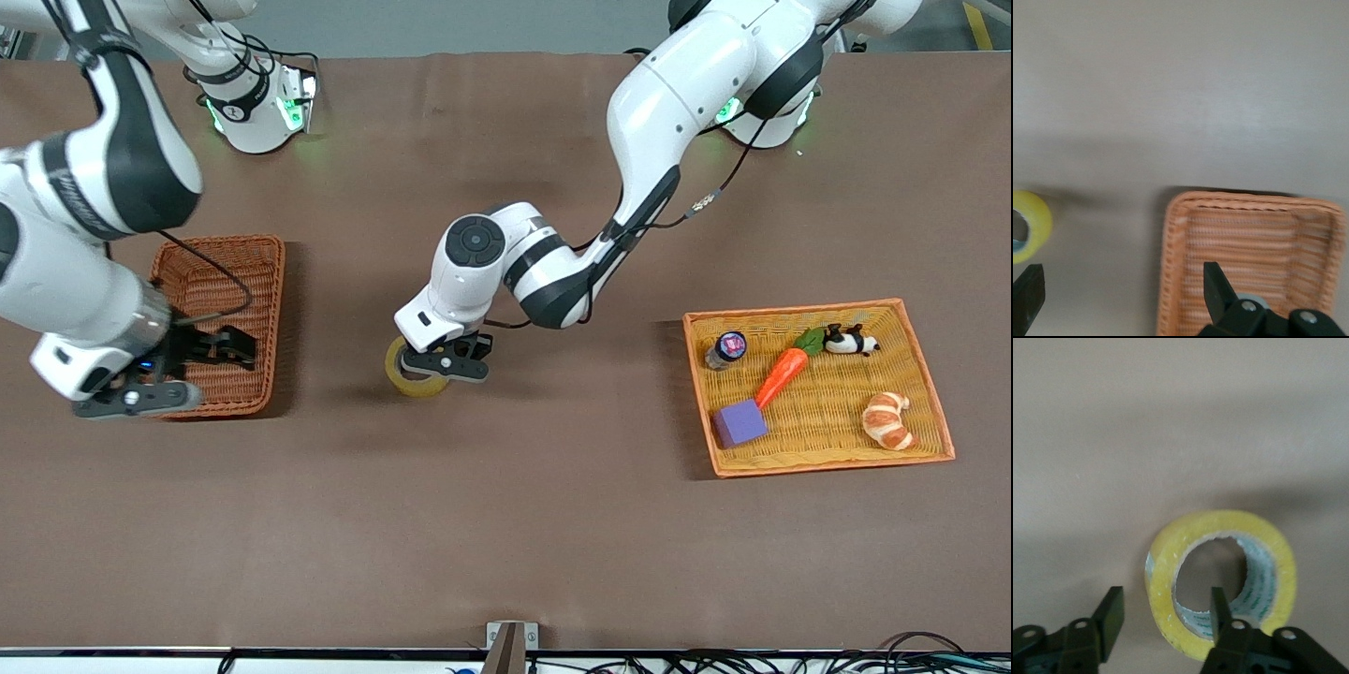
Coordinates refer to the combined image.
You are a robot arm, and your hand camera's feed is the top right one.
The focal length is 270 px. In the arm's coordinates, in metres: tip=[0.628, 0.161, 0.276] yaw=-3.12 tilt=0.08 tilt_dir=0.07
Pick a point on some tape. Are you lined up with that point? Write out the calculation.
Tape: pixel (1035, 210)
Spot straight below the gripper: (1146, 186)
Error right in the picture ≈ -0.168 m
Error up in the picture ≈ -0.030 m
Picture right, in the arm's axes = (cos(yaw), sin(yaw)) = (cos(-3.12), sin(-3.12)) = (-1.000, -0.022)
Picture up, in the arm's axes = (-sin(yaw), cos(yaw)) = (0.022, -1.000)
Move = error right × picture right + error up × picture up = -0.168 × (-1.000, -0.022) + (-0.030) × (0.022, -1.000) = (0.167, 0.034) m
Goal = tip + move = (0.628, 0.161) + (0.167, 0.034) = (0.795, 0.195) m
Distance to move = √(0.167² + 0.034²) = 0.170 m
Lined up (within 0.02 m)? 0.170 ≥ 0.02, so no
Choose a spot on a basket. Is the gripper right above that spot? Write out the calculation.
Basket: pixel (1252, 245)
Spot straight below the gripper: (1146, 186)
Error right in the picture ≈ 0.168 m
Error up in the picture ≈ -0.097 m
Picture right, in the arm's axes = (cos(yaw), sin(yaw)) = (cos(-3.12), sin(-3.12)) = (-1.000, -0.022)
Picture up, in the arm's axes = (-sin(yaw), cos(yaw)) = (0.022, -1.000)
Move = error right × picture right + error up × picture up = 0.168 × (-1.000, -0.022) + (-0.097) × (0.022, -1.000) = (-0.170, 0.093) m
Goal = tip + move = (0.628, 0.161) + (-0.170, 0.093) = (0.458, 0.254) m
Distance to move = √((-0.170)² + 0.093²) = 0.194 m
Lined up (within 0.02 m)? 0.194 ≥ 0.02, so no
